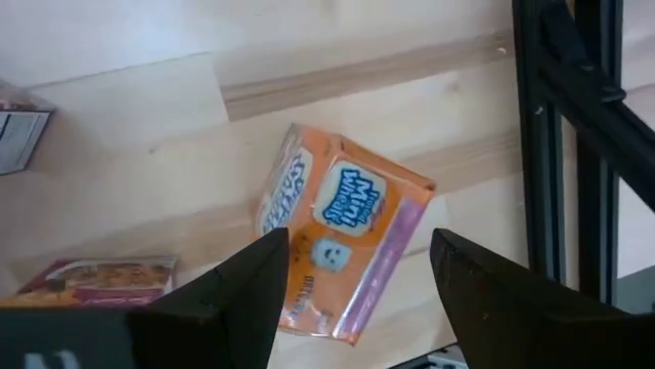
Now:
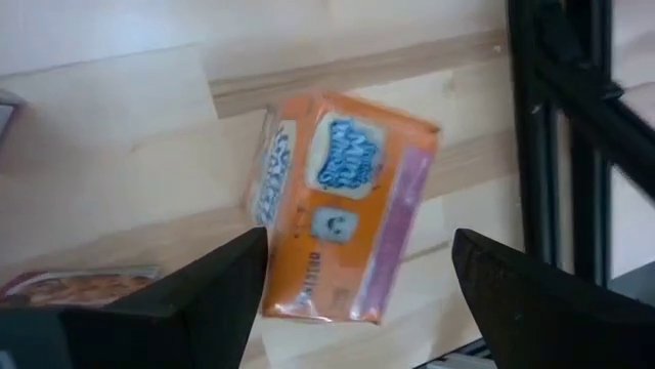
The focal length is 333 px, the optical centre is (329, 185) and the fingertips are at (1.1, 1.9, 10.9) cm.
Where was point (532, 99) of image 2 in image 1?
[536, 100]
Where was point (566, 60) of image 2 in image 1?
[569, 62]
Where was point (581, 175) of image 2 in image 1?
[587, 176]
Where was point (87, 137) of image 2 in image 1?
[111, 141]
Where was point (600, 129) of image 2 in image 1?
[598, 133]
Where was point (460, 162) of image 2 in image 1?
[464, 161]
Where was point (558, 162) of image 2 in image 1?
[562, 161]
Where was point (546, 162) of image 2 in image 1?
[549, 162]
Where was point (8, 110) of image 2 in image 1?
[45, 116]
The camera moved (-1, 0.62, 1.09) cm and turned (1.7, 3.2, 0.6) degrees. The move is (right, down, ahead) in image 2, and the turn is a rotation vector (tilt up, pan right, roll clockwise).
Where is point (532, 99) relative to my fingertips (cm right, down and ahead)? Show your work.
In image 1: (536, 100)
Lens distortion: small
Corrected for the turn = (536, 100) rotated by (-1.7, -3.2, -0.6) degrees = (509, 111)
Disparity in x = 509 - 532 = -23 px
Pixels from centre = 509 - 329 = 180 px
Depth = (focal length · move right - pixels from centre · move ahead) / disparity = (333 · (-1) - 180 · 1.09) / (-23) = (-333 - 196.2) / (-23) = -529.2 / (-23) = 23.0 cm
Right of the camera ≈ 14.2 cm
Down from the camera ≈ -6.0 cm
From the fingertips = (right, down, depth) - fingertips = (14.2, -6.0, 23.0) - (1.1, 1.9, 10.9) = (13.1, -7.9, 12.1) cm
If I closed now, would that point be between the fingertips? no
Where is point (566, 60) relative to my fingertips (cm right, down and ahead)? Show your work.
In image 1: (569, 62)
Lens distortion: small
Corrected for the turn = (569, 62) rotated by (-1.7, -3.2, -0.6) degrees = (538, 75)
Disparity in x = 538 - 566 = -28 px
Pixels from centre = 538 - 329 = 209 px
Depth = (focal length · move right - pixels from centre · move ahead) / disparity = (333 · (-1) - 209 · 1.09) / (-28) = (-333 - 227.81) / (-28) = -560.81 / (-28) = 20.0 cm
Right of the camera ≈ 14.5 cm
Down from the camera ≈ -7.6 cm
From the fingertips = (right, down, depth) - fingertips = (14.5, -7.6, 20.0) - (1.1, 1.9, 10.9) = (13.4, -9.5, 9.1) cm
If I closed now, would that point be between the fingertips? no
